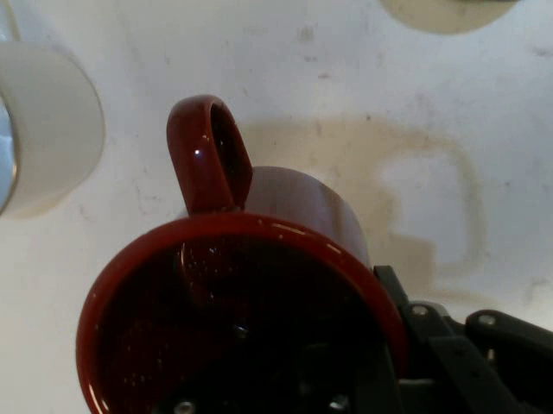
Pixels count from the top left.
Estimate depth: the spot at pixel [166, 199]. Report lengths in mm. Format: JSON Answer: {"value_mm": 351}
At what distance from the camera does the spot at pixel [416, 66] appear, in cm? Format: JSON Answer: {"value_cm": 30.3}
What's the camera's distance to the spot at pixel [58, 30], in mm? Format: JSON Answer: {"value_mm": 333}
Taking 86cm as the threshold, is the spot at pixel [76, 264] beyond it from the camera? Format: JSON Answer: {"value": false}
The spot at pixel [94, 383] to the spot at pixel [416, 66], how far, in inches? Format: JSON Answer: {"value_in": 9.5}
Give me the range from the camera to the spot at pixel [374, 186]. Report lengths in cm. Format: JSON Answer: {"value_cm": 32.5}
